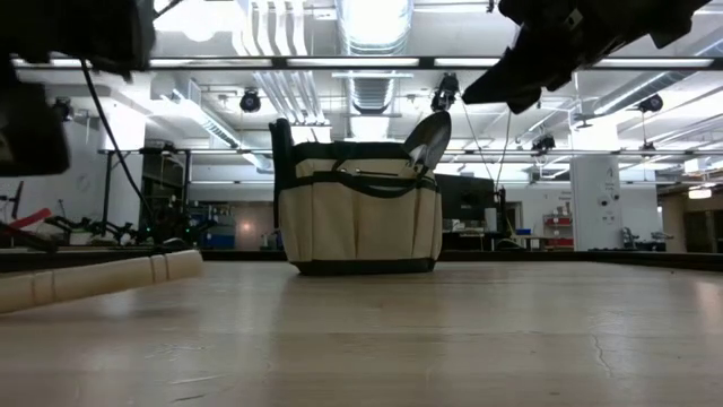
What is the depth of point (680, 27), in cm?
34.5
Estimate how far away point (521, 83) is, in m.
0.340
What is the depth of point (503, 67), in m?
0.346
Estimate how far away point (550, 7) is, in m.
0.337
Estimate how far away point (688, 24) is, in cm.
34.3
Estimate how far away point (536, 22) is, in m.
0.371
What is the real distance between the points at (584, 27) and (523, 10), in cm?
8.6
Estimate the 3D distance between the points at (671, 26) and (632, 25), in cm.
5.0
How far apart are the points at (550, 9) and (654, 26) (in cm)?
10.8
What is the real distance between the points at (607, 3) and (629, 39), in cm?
11.1
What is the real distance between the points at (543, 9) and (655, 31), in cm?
12.3
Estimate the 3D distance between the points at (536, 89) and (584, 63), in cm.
6.6
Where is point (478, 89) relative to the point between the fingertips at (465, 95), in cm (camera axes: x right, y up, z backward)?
0.9, 0.2, 1.2
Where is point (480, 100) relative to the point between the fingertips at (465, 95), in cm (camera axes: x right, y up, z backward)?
1.6, -0.3, -0.4
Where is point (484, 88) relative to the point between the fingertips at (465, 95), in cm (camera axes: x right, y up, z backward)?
1.3, 0.3, 1.3
